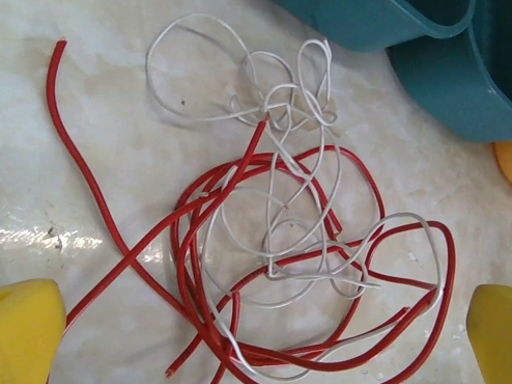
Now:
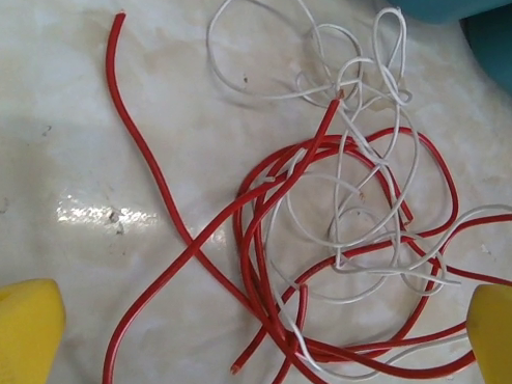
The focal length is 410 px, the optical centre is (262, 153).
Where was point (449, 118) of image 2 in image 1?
[376, 137]
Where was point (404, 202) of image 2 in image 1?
[333, 214]
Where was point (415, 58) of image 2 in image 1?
[344, 83]
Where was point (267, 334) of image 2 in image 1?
[203, 340]
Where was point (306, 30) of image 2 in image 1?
[241, 57]
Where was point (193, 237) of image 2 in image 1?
[130, 248]
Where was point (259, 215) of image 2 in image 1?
[194, 227]
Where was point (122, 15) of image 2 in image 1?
[63, 42]
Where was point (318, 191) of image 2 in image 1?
[253, 205]
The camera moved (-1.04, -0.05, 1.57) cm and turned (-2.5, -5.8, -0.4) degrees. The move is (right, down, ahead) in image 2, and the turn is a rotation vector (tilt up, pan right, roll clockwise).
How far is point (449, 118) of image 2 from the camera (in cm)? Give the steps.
In image 1: (376, 137)
Lens distortion: small
Without the rotation = (376, 137) rotated by (2.5, 5.8, 0.4) degrees = (423, 119)
Disparity in x = 423 − 449 = -26 px
Pixels from centre = 423 − 262 = 161 px
Depth = (focal length × move right − pixels from centre × move ahead) / disparity = (410 × (-1.04) − 161 × 1.57) / (-26) = (-426.4 − 252.77) / (-26) = -679.17 / (-26) = 26.1 cm
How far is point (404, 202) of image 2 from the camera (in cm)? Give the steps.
In image 1: (333, 214)
Lens distortion: small
Without the rotation = (333, 214) rotated by (2.5, 5.8, 0.4) degrees = (376, 198)
Disparity in x = 376 − 404 = -28 px
Pixels from centre = 376 − 262 = 114 px
Depth = (focal length × move right − pixels from centre × move ahead) / disparity = (410 × (-1.04) − 114 × 1.57) / (-28) = (-426.4 − 178.98) / (-28) = -605.38 / (-28) = 21.6 cm
